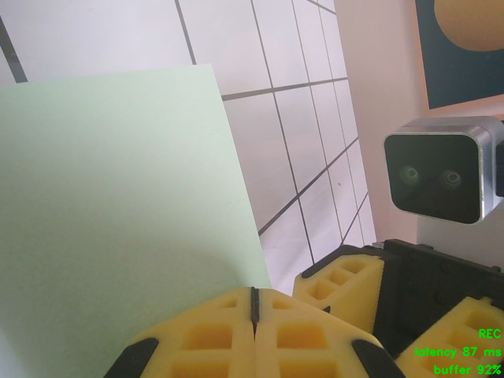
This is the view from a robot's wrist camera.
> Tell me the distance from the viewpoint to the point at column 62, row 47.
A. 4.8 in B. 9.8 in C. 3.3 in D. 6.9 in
A
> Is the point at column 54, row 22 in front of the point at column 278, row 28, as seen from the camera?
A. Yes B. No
A
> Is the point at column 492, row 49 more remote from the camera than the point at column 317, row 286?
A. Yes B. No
A
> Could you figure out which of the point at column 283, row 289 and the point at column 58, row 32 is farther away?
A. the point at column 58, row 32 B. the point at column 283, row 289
B
